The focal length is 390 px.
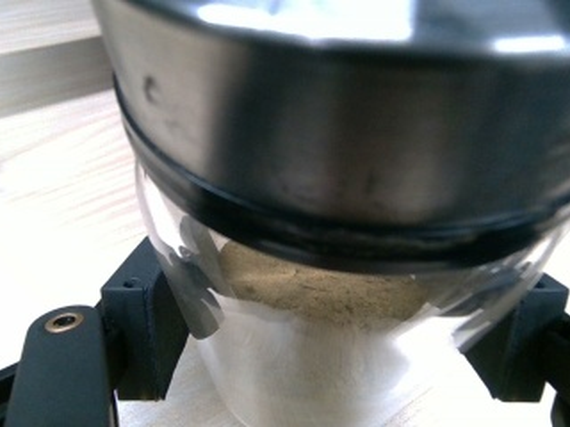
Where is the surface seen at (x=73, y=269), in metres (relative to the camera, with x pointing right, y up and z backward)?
(-0.099, -0.026, -0.179)

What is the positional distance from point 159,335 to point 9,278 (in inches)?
5.62

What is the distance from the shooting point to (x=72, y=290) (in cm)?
17.2

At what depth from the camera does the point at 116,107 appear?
26.2 centimetres

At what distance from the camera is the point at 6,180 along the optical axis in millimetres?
213

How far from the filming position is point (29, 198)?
206mm

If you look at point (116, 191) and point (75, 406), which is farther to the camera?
point (116, 191)

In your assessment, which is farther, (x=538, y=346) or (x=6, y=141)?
(x=6, y=141)

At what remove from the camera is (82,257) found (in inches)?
7.22

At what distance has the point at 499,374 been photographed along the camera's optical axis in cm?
7.6

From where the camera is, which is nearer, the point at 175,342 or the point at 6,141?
the point at 175,342

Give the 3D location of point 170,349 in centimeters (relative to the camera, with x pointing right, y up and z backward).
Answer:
(-2.4, -2.8, -8.0)

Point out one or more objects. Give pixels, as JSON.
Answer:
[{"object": "glass jar", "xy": [319, 294]}]

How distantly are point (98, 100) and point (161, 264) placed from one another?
0.234 metres

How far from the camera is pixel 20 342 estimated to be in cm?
15.6

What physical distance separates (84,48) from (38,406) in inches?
13.19

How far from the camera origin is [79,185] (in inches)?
8.40

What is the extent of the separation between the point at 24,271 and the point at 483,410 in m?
0.205
